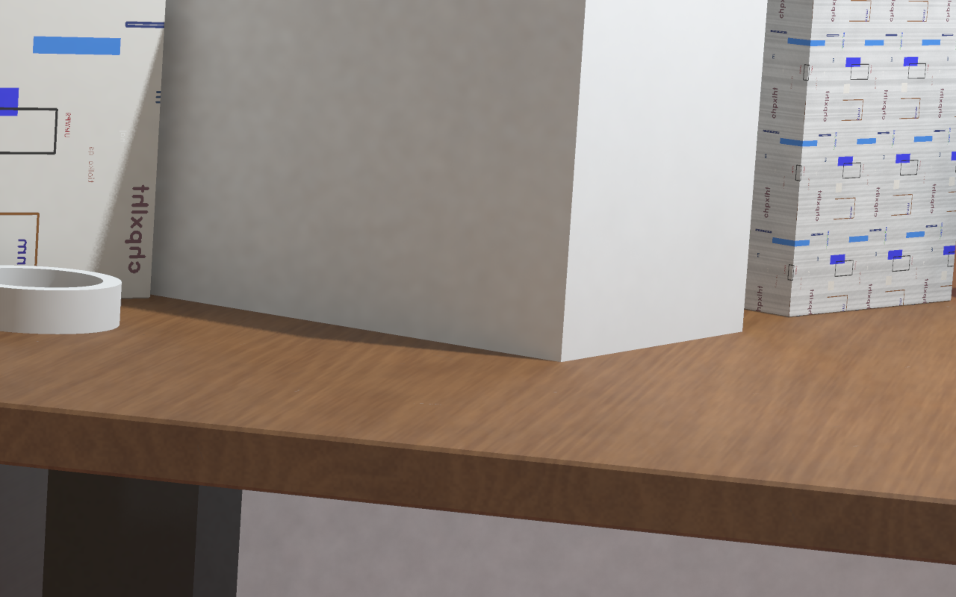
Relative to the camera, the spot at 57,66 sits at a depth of 6.6 feet.
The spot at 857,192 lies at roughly 7.2 feet from the camera.
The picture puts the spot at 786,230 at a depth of 7.1 feet.
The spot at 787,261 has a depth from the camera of 7.1 feet.
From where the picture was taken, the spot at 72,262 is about 6.7 feet away.
